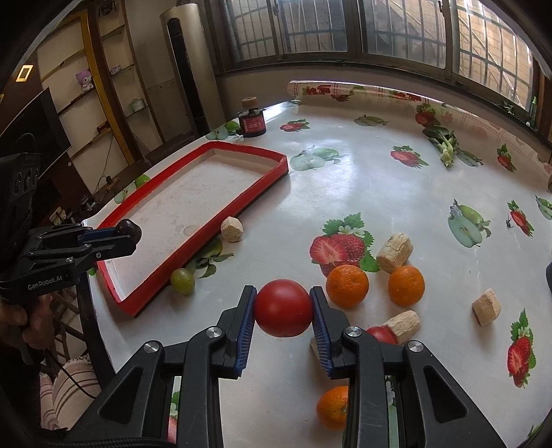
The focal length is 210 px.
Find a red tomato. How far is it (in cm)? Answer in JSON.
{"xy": [283, 307], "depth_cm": 10.1}
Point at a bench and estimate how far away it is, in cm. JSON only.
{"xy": [362, 192], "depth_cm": 26.5}
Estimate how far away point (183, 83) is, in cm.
136.5
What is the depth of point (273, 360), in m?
0.151
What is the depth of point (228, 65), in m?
1.535
